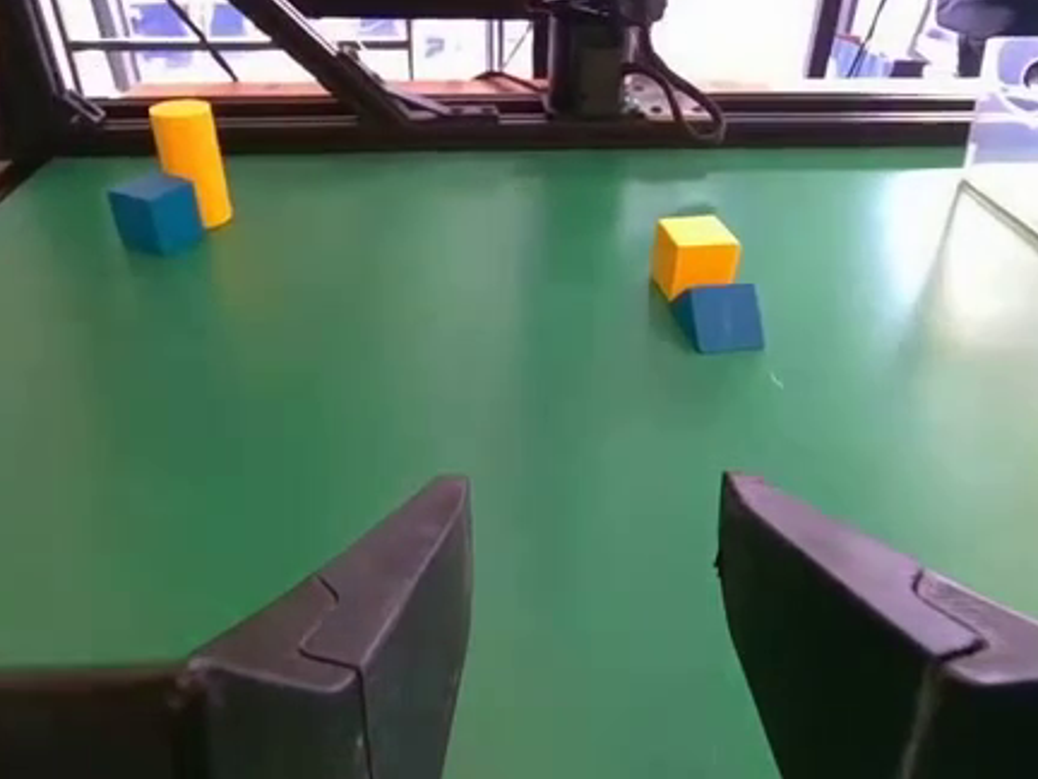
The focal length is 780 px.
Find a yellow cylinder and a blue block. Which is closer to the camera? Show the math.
Yellow cylinder: at (181, 116), depth ~ 37.8 cm
Blue block: at (714, 311), depth ~ 32.5 cm
Compare the depths: 32.5 < 37.8
Closer: blue block
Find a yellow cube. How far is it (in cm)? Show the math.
Position in the image: (693, 241)
Endpoints: (653, 259), (739, 253)
Size in pixels = sqrt((739 - 653)**2 + (259 - 253)**2) = 86 px
True size ~ 3.9 cm
Depth = focal length * true size / size in pixels = 780 * 3.9 / 86 = 35.4 cm
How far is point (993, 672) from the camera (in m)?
0.055
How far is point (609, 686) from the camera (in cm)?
19.8
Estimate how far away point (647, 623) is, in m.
0.213
